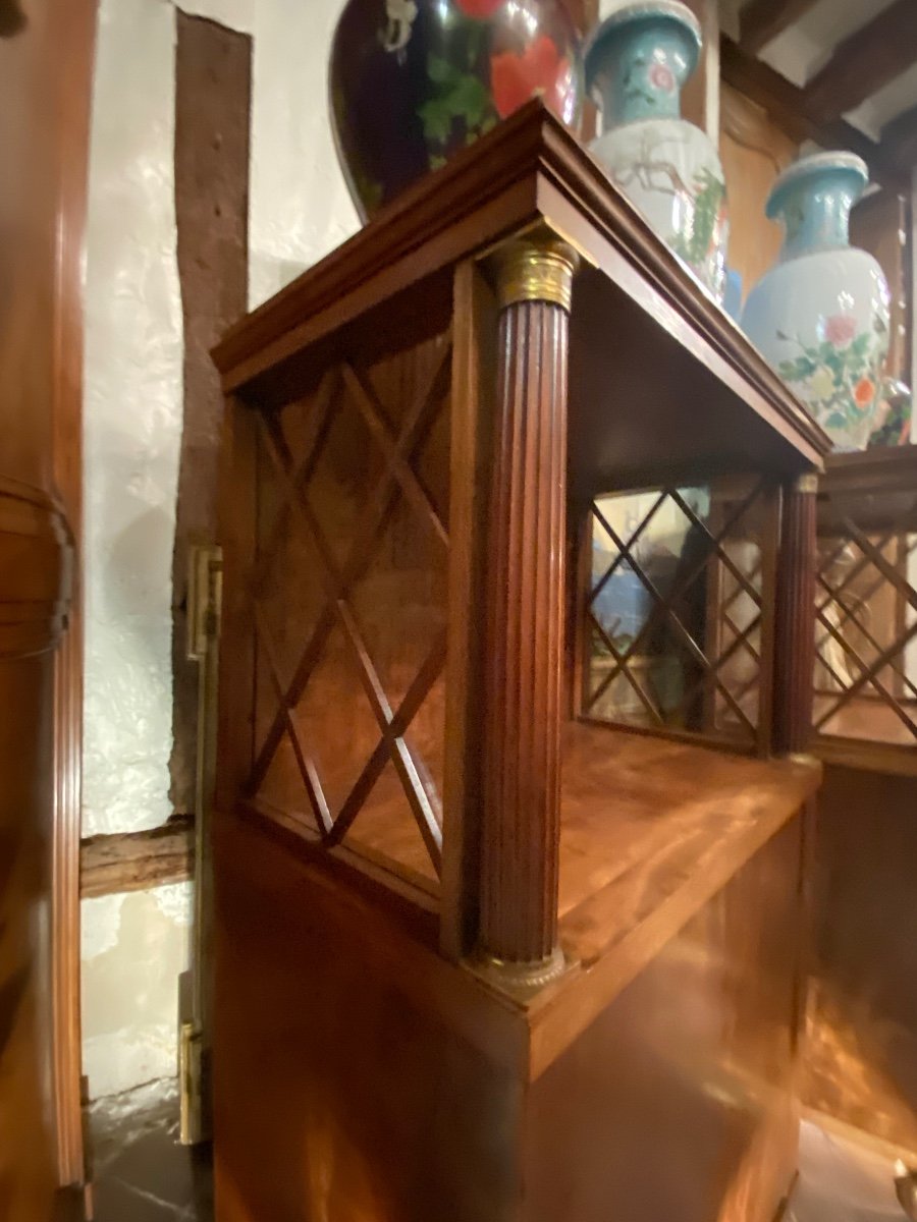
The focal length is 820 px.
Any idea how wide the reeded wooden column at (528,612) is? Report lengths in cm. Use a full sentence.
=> The reeded wooden column at (528,612) has a width of 3.8 cm.
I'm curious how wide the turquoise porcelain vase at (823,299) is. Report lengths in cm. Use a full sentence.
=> From the image, the width of the turquoise porcelain vase at (823,299) is estimated at 17.8 cm.
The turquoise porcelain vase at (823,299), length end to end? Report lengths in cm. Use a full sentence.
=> The maximum extent of the turquoise porcelain vase at (823,299) is roughly 36.5 cm.
